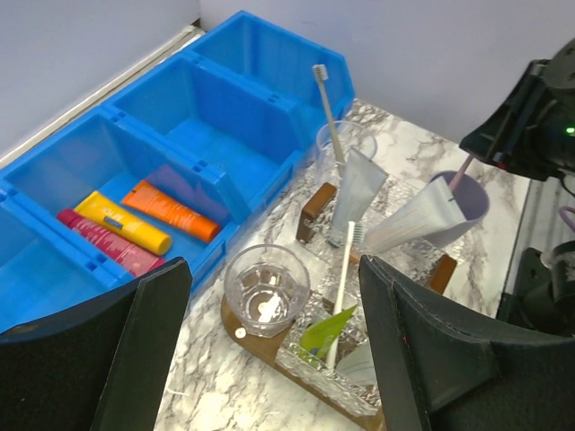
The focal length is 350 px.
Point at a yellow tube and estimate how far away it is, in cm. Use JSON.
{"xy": [96, 206], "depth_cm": 47.8}
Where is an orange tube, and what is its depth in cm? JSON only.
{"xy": [145, 197], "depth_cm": 49.5}
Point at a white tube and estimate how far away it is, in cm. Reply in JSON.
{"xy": [434, 211], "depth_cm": 35.2}
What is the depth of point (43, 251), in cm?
45.2
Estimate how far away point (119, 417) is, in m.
0.087
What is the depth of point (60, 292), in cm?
42.8
